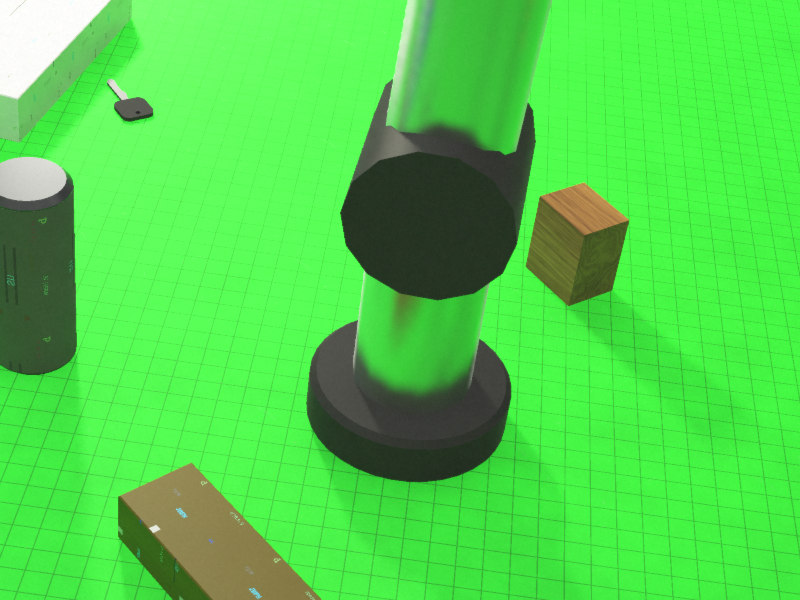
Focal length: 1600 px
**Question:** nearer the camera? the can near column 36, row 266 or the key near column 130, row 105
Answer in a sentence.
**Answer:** The can is closer.

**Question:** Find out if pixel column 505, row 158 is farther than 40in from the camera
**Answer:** no

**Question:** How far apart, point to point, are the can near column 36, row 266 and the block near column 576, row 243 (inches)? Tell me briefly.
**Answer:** Straight line: 14.4in.

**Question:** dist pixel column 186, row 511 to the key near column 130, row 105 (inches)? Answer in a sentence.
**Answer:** It comes to 18.3in.

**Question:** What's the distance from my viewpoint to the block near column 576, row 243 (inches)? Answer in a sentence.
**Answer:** The depth is 42.9in.

